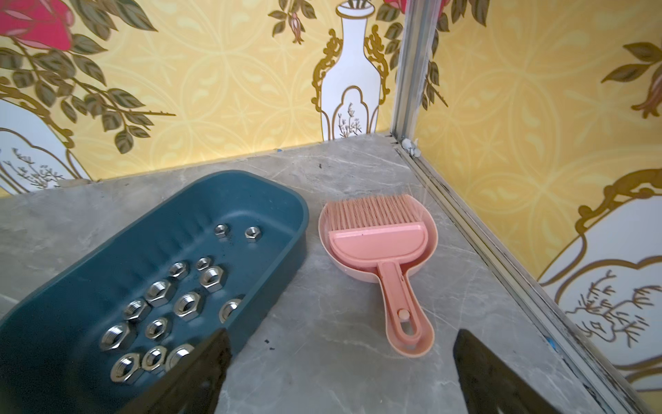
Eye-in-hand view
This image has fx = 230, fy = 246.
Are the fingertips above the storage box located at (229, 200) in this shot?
no
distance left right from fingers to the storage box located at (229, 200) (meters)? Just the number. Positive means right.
-0.151
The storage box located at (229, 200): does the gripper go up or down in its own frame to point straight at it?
down
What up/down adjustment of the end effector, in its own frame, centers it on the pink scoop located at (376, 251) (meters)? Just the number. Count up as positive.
-0.078
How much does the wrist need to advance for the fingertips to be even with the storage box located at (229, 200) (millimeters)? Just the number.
232
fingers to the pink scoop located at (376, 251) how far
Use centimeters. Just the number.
18.6
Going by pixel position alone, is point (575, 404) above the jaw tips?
no
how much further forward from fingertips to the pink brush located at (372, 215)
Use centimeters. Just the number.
22.1
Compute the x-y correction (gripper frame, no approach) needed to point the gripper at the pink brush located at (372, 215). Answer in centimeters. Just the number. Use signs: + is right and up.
5.0, -6.4
